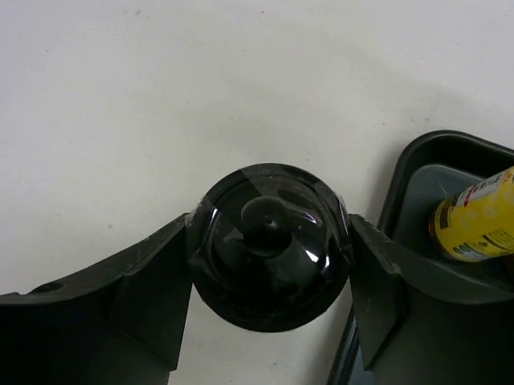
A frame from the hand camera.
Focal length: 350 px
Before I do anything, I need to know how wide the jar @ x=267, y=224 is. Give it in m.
Just about 0.06 m.
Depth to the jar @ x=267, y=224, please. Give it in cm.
Roughly 10 cm from the viewpoint.
